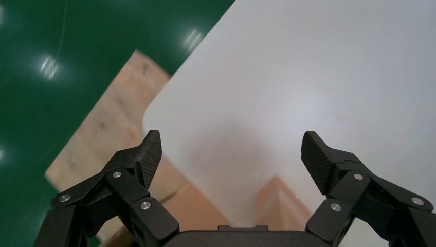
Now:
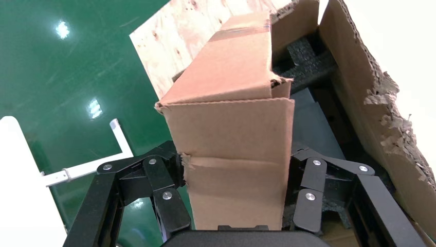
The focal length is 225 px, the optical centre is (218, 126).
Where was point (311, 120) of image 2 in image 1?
out of view
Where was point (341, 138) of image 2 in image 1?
out of view
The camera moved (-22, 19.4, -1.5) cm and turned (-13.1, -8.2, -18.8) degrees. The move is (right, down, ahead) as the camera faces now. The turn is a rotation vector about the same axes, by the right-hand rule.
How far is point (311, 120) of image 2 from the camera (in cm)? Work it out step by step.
Same point in image 1: out of view, so can't triangulate
Depth by eye ≈ 52.4 cm
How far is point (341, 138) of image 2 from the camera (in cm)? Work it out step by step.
Same point in image 1: out of view, so can't triangulate
Depth by eye ≈ 51.9 cm
